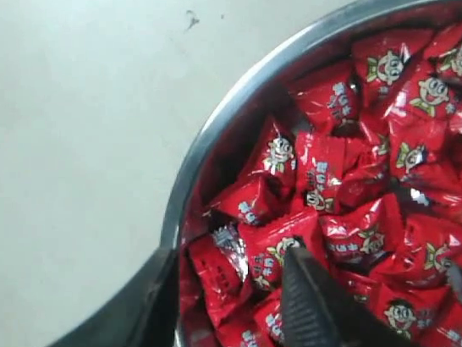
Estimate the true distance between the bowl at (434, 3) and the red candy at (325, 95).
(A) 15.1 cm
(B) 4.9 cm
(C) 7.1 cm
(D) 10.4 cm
(B) 4.9 cm
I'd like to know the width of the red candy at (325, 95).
2.2 cm.
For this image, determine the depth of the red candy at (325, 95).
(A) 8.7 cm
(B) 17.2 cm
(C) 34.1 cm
(B) 17.2 cm
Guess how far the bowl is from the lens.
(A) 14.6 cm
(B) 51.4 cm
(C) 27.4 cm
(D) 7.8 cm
(A) 14.6 cm
